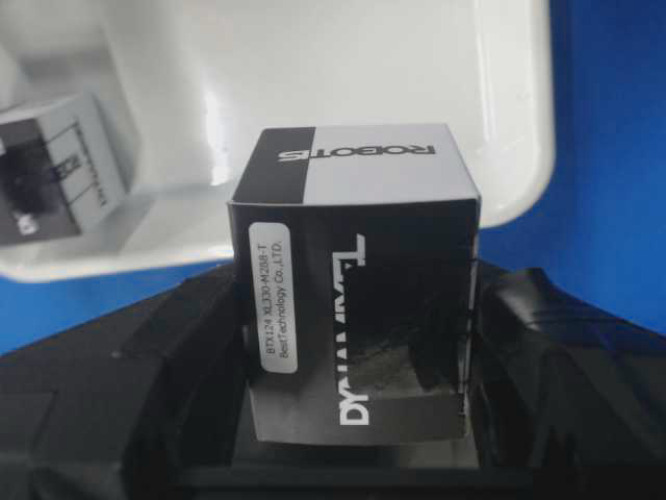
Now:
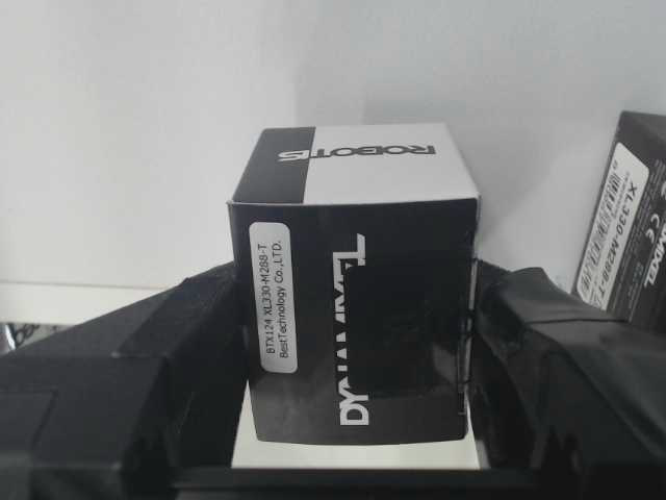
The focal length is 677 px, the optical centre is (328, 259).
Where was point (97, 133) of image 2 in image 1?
out of view
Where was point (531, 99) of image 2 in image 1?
out of view
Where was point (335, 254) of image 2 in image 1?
moved
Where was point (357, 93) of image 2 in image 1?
out of view
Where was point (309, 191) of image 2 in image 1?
moved
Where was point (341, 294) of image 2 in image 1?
moved
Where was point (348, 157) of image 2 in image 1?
moved
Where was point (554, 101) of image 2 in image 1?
out of view
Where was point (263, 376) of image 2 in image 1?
moved
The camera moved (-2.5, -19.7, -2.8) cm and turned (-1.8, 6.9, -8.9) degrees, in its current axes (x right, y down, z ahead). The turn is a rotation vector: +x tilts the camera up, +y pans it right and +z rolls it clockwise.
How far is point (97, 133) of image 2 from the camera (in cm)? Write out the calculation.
In image 1: out of view, so can't triangulate
Estimated depth ≈ 19.3 cm
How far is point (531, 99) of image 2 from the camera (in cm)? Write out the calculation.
In image 1: out of view, so can't triangulate
Estimated depth ≈ 18.1 cm
